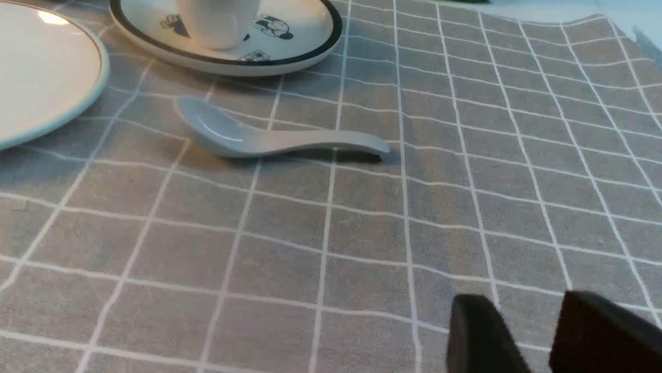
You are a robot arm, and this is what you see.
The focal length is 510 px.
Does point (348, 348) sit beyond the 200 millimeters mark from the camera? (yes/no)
yes
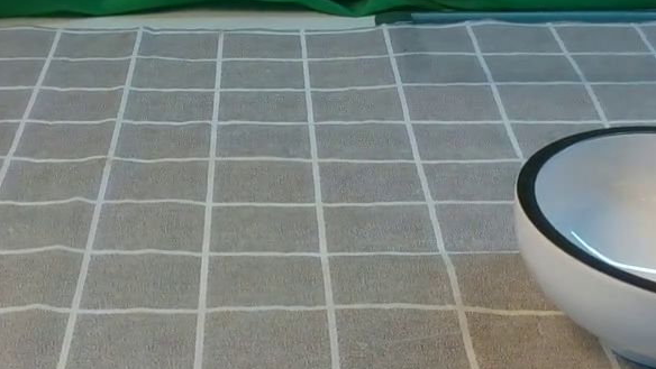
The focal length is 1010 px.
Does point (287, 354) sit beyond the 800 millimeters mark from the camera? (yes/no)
no
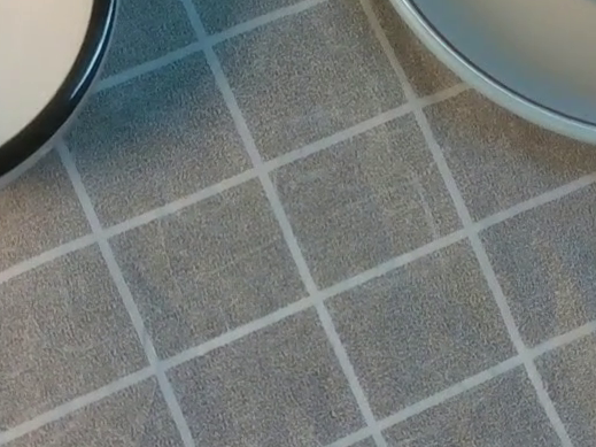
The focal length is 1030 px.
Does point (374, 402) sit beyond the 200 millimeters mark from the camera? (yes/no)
yes
